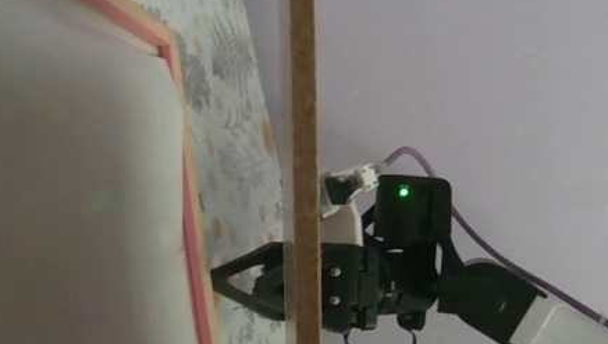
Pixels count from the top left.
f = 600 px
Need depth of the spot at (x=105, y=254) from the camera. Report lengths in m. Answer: 0.346 m.
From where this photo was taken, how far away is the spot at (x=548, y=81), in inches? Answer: 29.3 in.
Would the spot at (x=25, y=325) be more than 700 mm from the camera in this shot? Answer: No.
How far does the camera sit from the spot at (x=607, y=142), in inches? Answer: 29.0 in.
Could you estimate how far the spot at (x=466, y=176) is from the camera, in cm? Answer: 77.1 cm.
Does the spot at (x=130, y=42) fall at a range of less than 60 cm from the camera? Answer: Yes.
